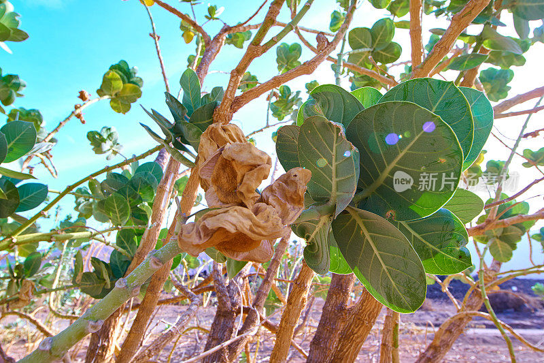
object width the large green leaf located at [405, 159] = 0.101 m
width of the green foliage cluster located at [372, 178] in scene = 0.217 m
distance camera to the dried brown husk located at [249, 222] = 0.296 m
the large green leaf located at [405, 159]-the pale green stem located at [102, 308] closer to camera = the pale green stem
